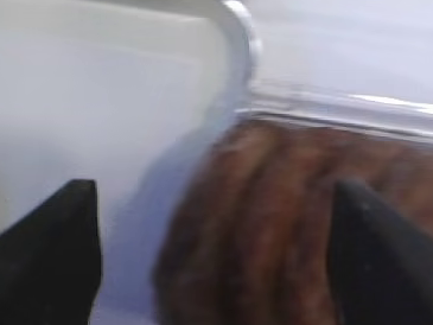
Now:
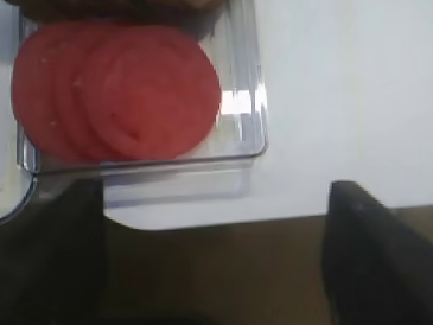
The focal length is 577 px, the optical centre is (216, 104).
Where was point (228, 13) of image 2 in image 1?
out of view
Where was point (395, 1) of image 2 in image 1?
out of view
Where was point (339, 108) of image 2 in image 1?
out of view
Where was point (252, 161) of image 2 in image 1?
out of view
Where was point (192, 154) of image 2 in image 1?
out of view
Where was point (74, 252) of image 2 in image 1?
on the gripper
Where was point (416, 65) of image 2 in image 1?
out of view
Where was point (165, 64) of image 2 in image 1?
out of view
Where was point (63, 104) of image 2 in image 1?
out of view
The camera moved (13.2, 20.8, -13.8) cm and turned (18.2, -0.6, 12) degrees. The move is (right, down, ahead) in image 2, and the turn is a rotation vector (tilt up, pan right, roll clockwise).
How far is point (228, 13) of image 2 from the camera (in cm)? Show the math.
Match in image 1: out of view, so can't triangulate
Depth ≈ 36.7 cm
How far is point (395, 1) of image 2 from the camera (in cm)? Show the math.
Match in image 1: out of view, so can't triangulate
Depth ≈ 36.2 cm
